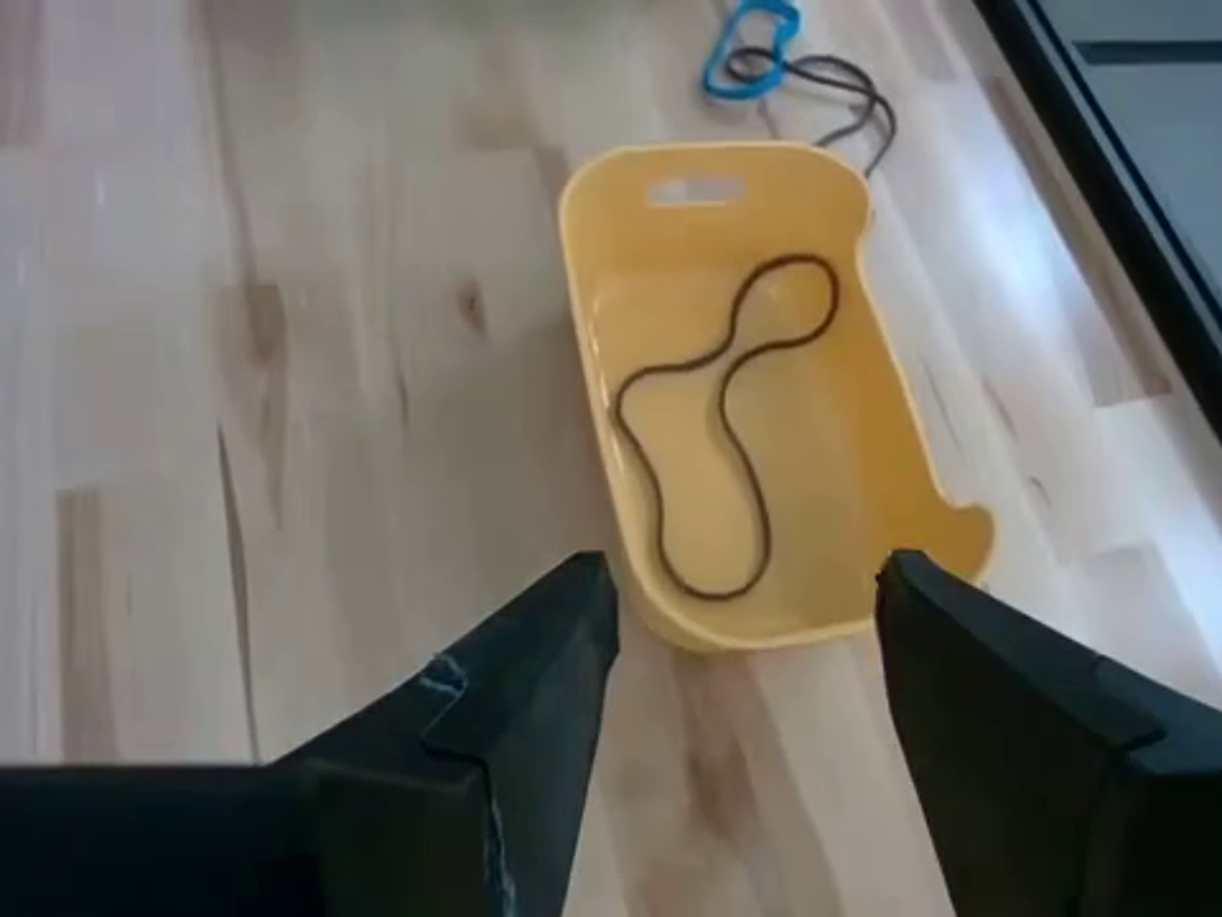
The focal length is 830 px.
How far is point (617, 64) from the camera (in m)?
0.35
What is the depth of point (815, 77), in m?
0.36
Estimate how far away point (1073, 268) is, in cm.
35.2
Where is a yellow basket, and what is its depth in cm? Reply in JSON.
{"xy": [681, 212], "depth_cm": 27.7}
